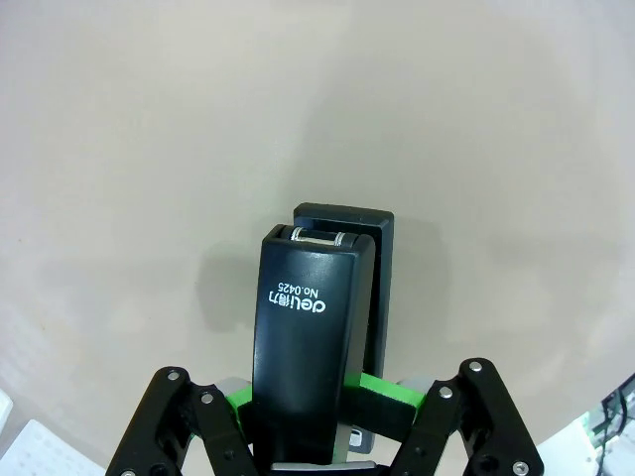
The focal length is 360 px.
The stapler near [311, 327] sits 9.0cm from the camera.
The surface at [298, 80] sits 12.0cm from the camera.
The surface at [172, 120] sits 12.4cm from the camera.
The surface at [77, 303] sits 16.2cm from the camera.
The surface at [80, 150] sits 12.7cm from the camera.
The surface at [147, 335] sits 17.0cm from the camera.
